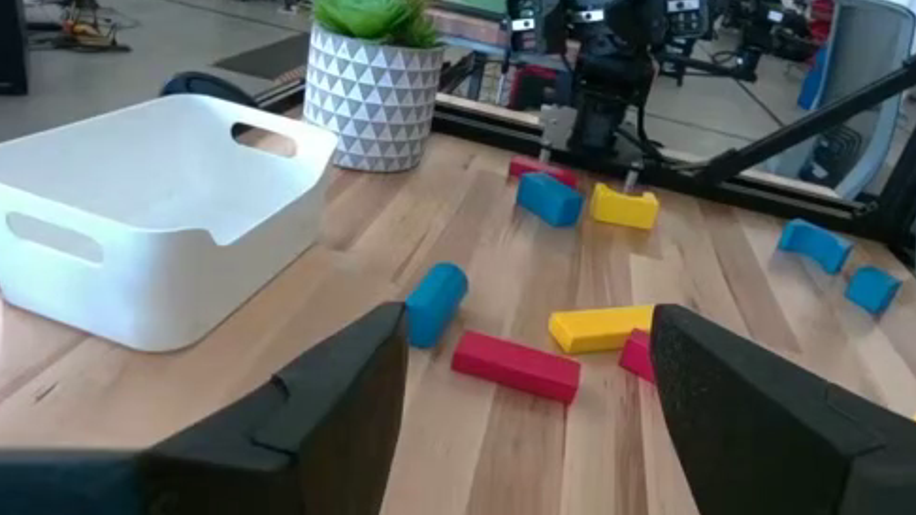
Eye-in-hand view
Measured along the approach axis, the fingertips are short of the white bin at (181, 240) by 18.5 cm.
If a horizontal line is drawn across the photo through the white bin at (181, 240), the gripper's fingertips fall below it.
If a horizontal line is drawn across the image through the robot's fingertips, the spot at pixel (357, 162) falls above it.
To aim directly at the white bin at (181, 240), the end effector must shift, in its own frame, down.
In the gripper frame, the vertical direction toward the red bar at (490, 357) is down.
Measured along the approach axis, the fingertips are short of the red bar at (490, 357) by 22.2 cm.
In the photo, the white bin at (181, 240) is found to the left of the gripper.
